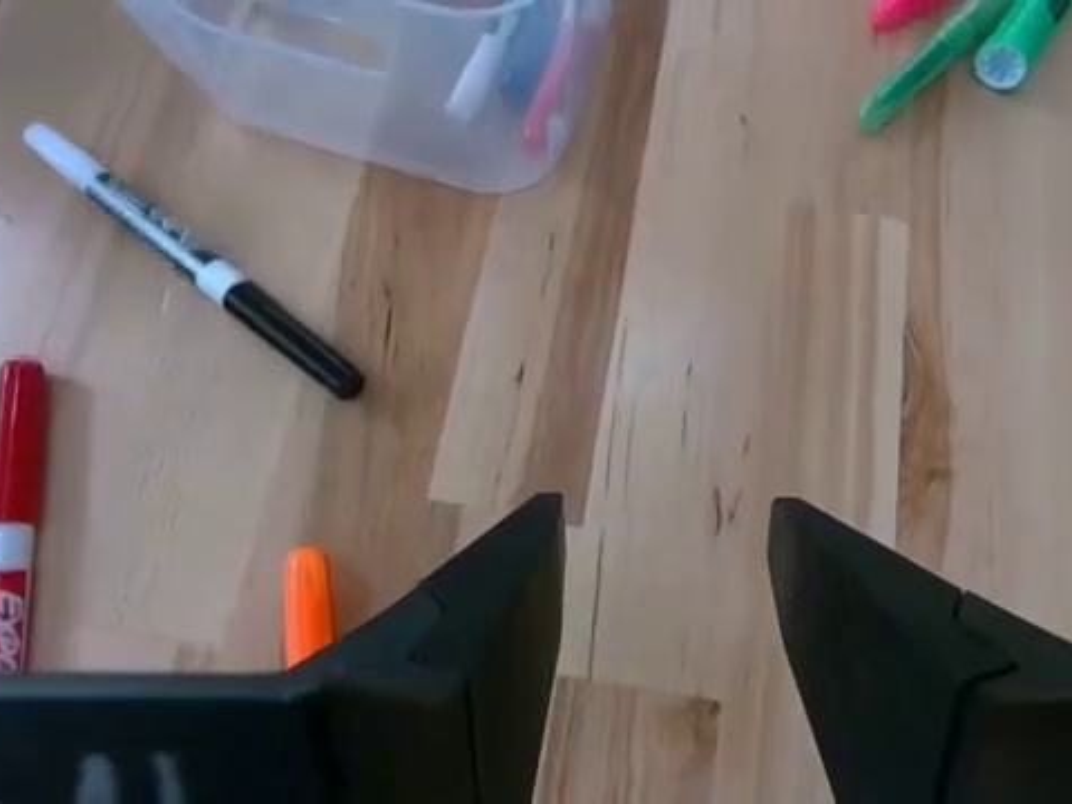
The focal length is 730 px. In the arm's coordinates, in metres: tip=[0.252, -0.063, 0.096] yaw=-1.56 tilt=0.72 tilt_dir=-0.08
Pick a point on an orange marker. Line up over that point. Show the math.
Orange marker: at (307, 604)
Where the gripper would land: (629, 604)
Error right in the image ≈ -0.084 m
Error up in the image ≈ 0.000 m
Image right, in the arm's axes = (cos(yaw), sin(yaw)) = (cos(-1.56), sin(-1.56)) = (0.011, -1.000)
Image up, in the arm's axes = (-sin(yaw), cos(yaw)) = (1.000, 0.011)
Move = error right × image right + error up × image up = -0.084 × (0.011, -1.000) + 0.000 × (1.000, 0.011) = (-0.001, 0.084) m
New position = tip + move = (0.252, -0.063) + (-0.001, 0.084) = (0.251, 0.021) m
Length of the move = √((-0.001)² + 0.084²) = 0.084 m
Lined up already (within 0.02 m)? 0.084 ≥ 0.02, so no
